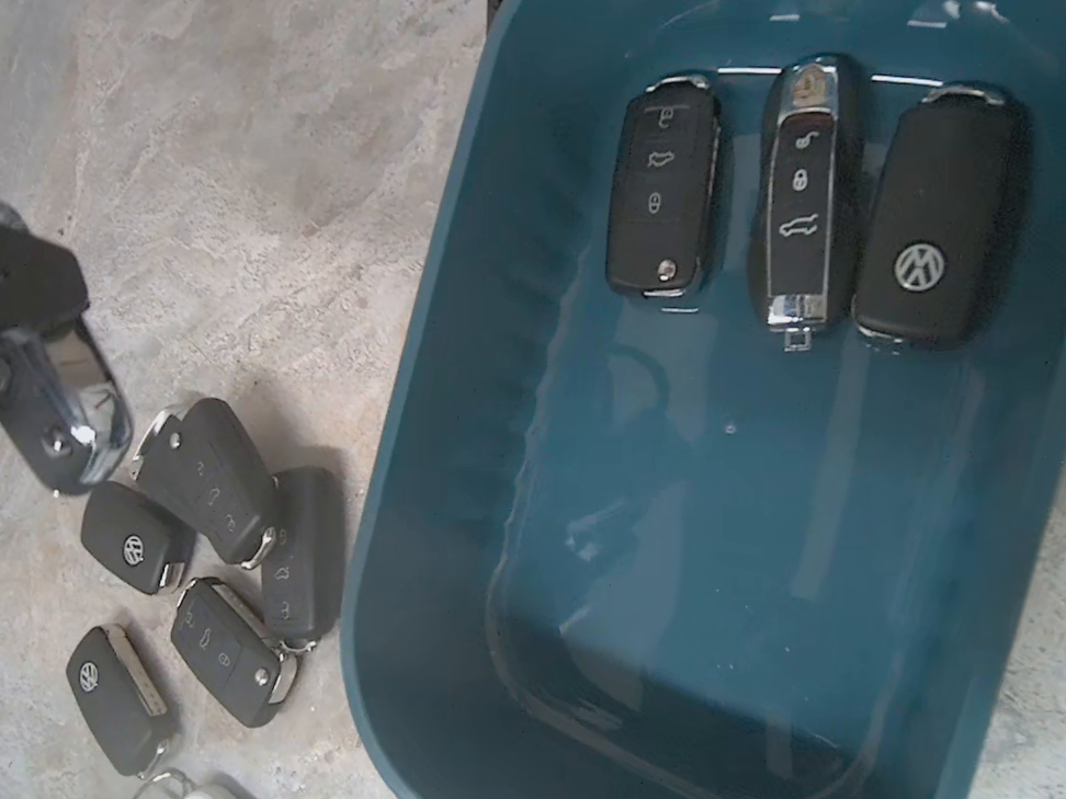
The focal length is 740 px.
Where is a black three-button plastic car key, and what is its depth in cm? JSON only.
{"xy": [202, 471], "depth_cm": 31.1}
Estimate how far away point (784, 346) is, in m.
0.227
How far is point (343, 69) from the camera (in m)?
0.341
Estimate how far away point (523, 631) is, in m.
0.263
